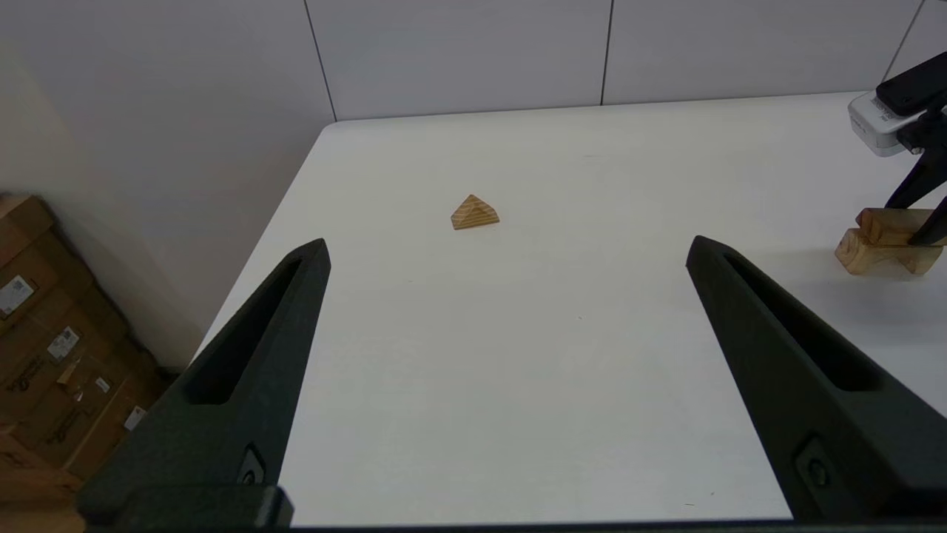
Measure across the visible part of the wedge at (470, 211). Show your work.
Physical span ≈ 4.3 cm
Edges: (451, 215), (492, 207)
Span in pixels = √((492 − 451)² + (215 − 207)²) = 42 px
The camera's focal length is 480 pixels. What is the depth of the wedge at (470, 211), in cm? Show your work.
Distance = focal length × physical span ÷ span in pixels = 480 × 4.3 ÷ 42 = 49.1 cm
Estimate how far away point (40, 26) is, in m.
0.634
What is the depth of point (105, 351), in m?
1.066
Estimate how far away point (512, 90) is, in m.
0.696
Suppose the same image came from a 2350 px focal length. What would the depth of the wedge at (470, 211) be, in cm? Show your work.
Distance = focal length × physical span ÷ span in pixels = 2350 × 4.3 ÷ 42 = 240.6 cm
